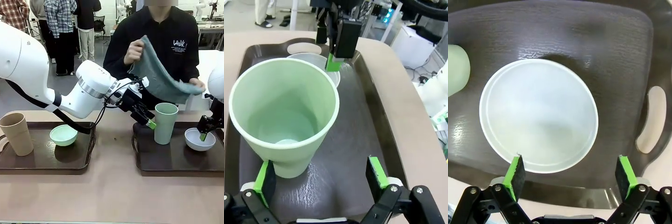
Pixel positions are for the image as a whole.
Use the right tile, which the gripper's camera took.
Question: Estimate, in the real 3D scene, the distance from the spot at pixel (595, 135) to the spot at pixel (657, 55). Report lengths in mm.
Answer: 112 mm

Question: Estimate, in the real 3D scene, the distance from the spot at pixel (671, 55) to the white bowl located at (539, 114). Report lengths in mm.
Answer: 164 mm

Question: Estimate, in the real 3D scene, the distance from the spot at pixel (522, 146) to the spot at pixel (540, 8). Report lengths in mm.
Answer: 154 mm

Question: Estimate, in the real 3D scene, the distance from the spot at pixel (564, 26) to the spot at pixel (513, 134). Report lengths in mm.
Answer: 132 mm

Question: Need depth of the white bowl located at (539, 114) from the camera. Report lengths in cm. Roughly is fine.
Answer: 20 cm

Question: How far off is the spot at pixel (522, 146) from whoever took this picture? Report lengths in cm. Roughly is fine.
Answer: 19 cm

